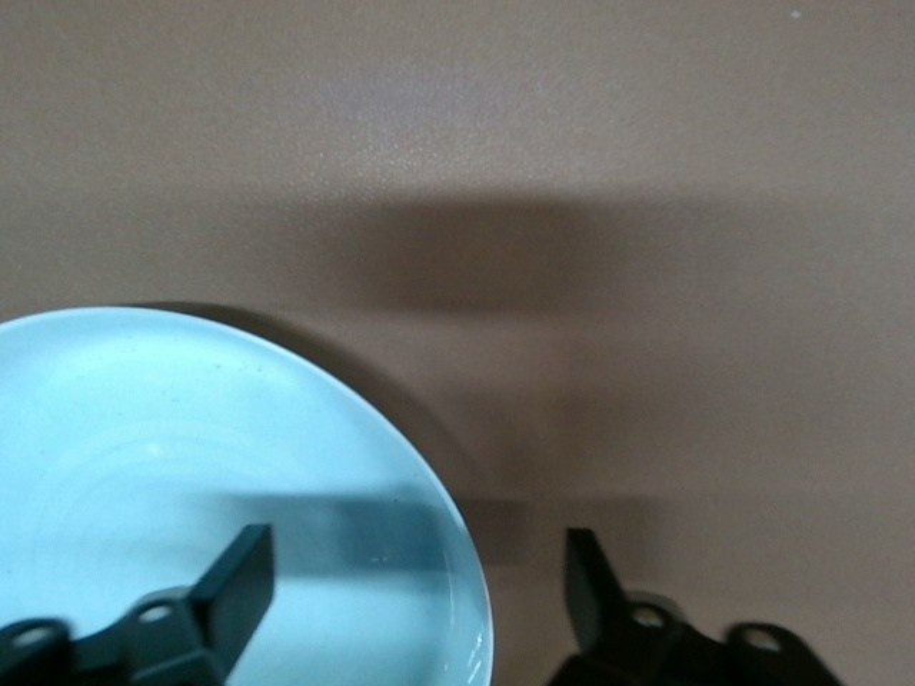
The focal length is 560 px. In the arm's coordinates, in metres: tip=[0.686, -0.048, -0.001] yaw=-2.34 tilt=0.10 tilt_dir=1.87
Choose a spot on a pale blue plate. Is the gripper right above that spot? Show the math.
Pale blue plate: pixel (160, 432)
Spot straight below the gripper: (424, 546)
Error right in the picture ≈ -0.072 m
Error up in the picture ≈ 0.037 m
Picture right, in the arm's axes = (cos(yaw), sin(yaw)) = (cos(-2.34), sin(-2.34)) = (-0.696, -0.718)
Picture up, in the arm's axes = (-sin(yaw), cos(yaw)) = (0.718, -0.696)
Move = error right × picture right + error up × picture up = -0.072 × (-0.696, -0.718) + 0.037 × (0.718, -0.696) = (0.077, 0.026) m
Goal = tip + move = (0.686, -0.048) + (0.077, 0.026) = (0.763, -0.022) m
Length of the move = √(0.077² + 0.026²) = 0.081 m
Lined up (within 0.02 m)? 0.081 ≥ 0.02, so no
